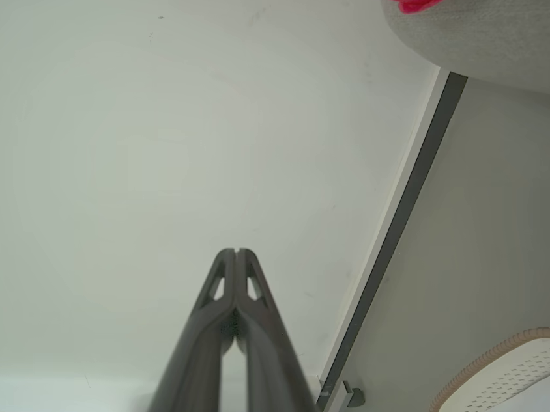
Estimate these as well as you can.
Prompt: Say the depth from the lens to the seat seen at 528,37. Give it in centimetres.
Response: Approximately 22.2 centimetres.

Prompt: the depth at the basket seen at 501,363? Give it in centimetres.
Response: Approximately 40.3 centimetres.

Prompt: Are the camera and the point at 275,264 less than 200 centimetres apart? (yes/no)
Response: Yes.

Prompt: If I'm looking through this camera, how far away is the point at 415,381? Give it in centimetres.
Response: Approximately 71.9 centimetres.

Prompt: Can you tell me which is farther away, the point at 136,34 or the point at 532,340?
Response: The point at 136,34.

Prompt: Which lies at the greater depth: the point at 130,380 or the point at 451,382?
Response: The point at 130,380.

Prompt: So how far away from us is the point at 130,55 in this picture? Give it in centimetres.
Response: Approximately 55.7 centimetres.

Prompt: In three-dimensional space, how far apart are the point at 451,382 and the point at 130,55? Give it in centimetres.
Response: Approximately 71.9 centimetres.

